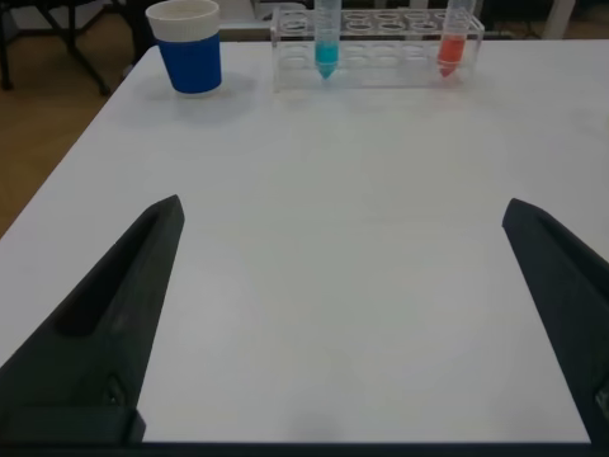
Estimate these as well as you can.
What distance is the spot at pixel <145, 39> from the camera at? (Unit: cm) The camera is 218.7 centimeters from the spot at pixel <145, 39>.
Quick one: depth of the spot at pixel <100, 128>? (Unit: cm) Somewhere near 43.8 centimeters.
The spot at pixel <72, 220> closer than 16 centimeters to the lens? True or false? false
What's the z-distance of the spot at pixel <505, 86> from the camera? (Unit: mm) Approximately 499 millimeters.
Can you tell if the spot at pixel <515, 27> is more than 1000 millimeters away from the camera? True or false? true
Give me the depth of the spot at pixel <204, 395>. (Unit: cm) Maybe 22.8 centimeters.
